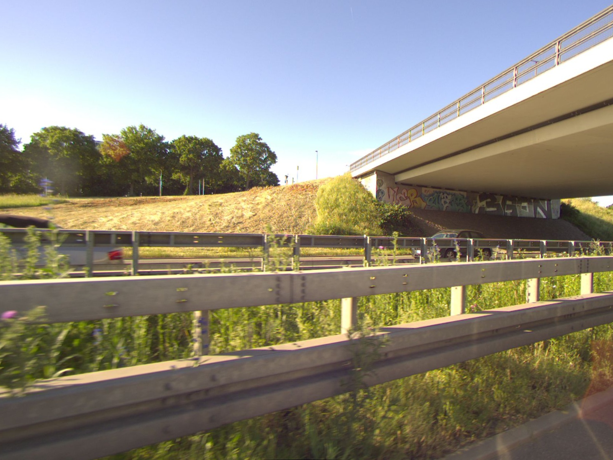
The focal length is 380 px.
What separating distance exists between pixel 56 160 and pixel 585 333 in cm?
7715

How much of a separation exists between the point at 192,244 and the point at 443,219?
116ft

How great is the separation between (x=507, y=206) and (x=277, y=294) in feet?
168

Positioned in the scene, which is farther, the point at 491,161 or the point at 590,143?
the point at 491,161

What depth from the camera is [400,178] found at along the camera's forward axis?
116ft

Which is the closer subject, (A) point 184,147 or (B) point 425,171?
(B) point 425,171

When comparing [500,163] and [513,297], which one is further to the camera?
[500,163]

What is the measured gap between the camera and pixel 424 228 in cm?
3315

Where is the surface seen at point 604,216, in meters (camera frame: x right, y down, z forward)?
(45.57, -2.04, 57.79)

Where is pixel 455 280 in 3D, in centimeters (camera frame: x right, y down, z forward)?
(127, 41, 323)

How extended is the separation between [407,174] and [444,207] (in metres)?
10.2

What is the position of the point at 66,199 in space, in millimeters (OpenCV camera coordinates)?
(-33332, -3996, 52407)

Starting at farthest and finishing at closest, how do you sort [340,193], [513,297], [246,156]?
1. [246,156]
2. [340,193]
3. [513,297]

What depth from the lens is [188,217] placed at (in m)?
27.3

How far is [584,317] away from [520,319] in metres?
1.30

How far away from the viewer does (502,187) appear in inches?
1591

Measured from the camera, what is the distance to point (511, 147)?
19137 millimetres

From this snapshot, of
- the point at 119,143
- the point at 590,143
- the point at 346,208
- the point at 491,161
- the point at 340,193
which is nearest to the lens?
the point at 590,143

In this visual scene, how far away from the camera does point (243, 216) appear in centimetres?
2777

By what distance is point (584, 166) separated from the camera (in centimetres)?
2453

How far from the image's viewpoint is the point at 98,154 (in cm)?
7079

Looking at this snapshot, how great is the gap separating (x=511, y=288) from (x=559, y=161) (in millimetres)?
21854

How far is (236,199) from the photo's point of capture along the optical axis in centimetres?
3308
